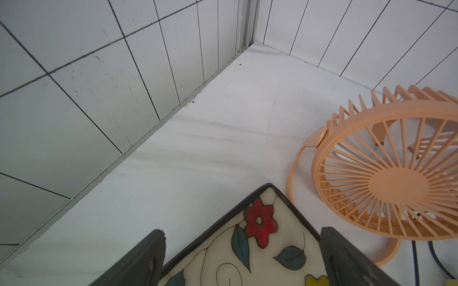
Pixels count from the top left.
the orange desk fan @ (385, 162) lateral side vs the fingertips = Right.
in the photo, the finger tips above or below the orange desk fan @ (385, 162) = Below.
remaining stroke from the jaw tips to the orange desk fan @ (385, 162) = 4.4 centimeters.
